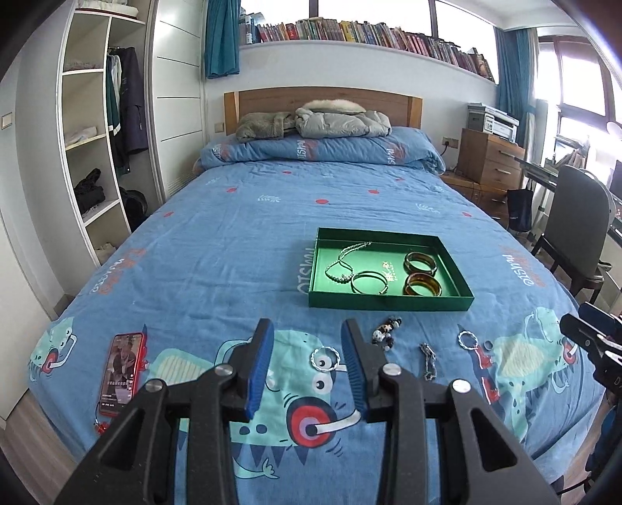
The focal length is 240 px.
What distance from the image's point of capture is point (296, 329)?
0.353 meters

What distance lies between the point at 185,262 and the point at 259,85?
66.82 inches

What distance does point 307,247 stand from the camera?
1.751ft

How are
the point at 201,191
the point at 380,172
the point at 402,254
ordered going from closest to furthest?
the point at 402,254, the point at 201,191, the point at 380,172

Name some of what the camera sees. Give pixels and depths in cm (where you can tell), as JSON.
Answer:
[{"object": "twisted silver ring bracelet", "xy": [325, 357]}, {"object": "bead bracelet", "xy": [386, 330]}, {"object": "red phone", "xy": [122, 373], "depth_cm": 26.2}, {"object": "bead necklace", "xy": [341, 268]}, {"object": "thin bangle", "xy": [369, 282]}, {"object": "green tray", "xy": [388, 300], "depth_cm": 36.4}]

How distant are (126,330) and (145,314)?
5.3cm

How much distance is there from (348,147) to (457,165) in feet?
4.055

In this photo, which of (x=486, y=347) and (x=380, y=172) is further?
(x=380, y=172)

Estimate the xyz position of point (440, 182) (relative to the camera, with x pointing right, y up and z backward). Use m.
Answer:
(0.756, 0.452, -1.156)

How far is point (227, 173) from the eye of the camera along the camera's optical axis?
3.707 feet

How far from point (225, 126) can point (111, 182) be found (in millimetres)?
1077

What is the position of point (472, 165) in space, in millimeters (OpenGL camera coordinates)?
(1367, 798, -1517)

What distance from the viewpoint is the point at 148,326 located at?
0.351 metres

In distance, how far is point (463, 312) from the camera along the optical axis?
0.361m

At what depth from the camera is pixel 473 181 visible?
150.6 centimetres

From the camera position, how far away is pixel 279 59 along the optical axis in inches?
52.91

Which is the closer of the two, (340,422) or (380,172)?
(340,422)

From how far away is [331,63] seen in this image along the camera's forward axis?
1.356 metres
